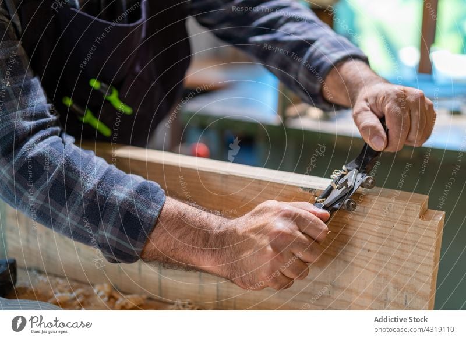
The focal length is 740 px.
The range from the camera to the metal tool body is 0.95 m.
